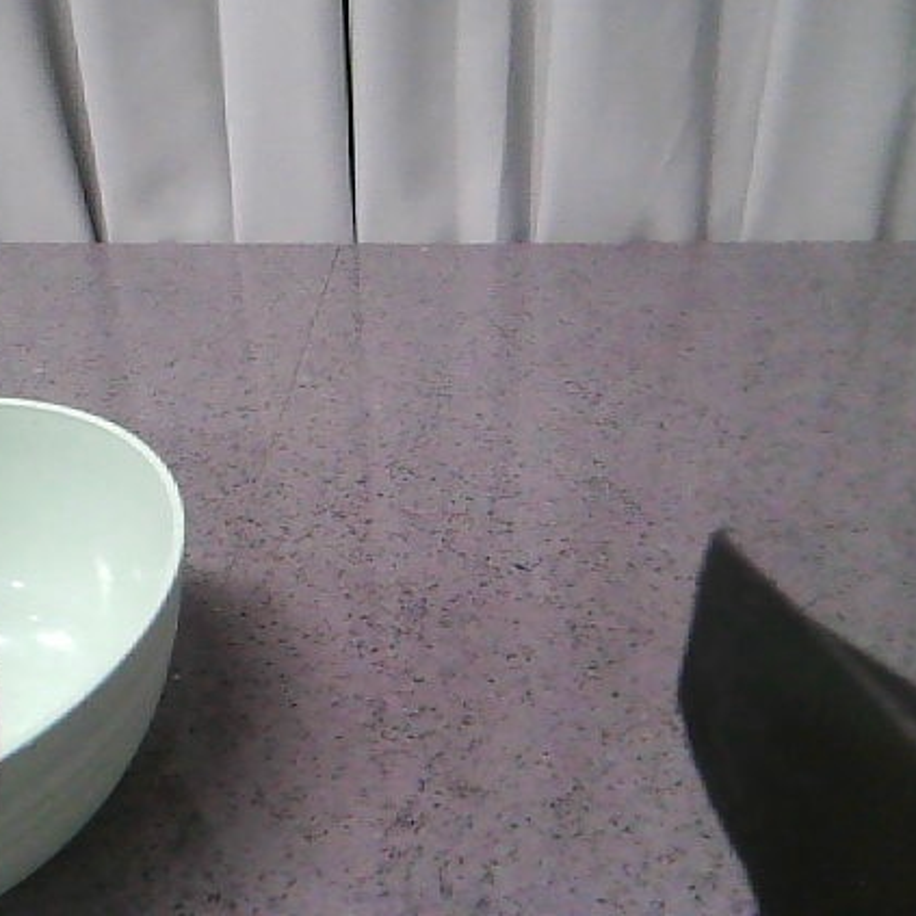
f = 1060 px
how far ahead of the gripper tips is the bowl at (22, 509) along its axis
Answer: Roughly 26.7 cm.
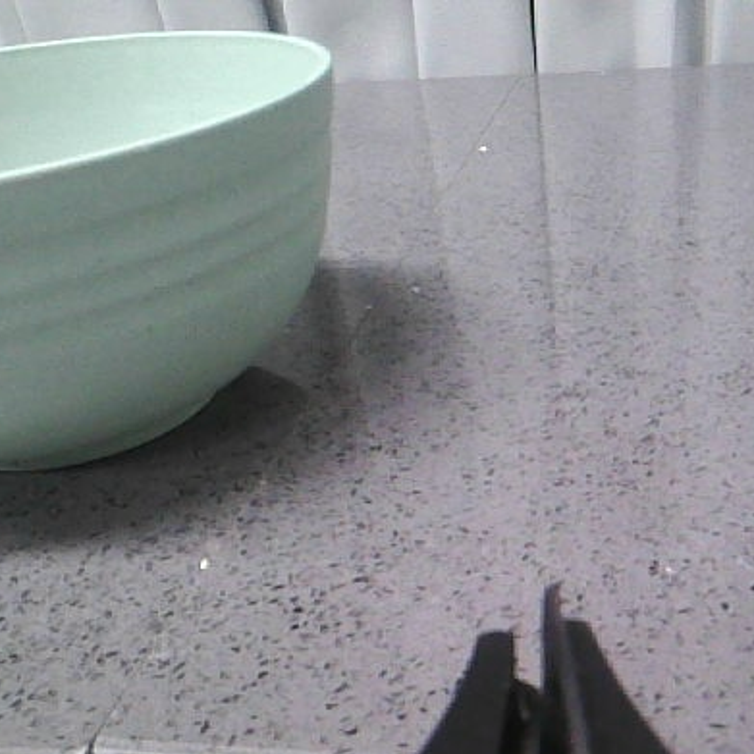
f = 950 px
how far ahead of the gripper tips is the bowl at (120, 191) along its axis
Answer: Roughly 11.6 cm.
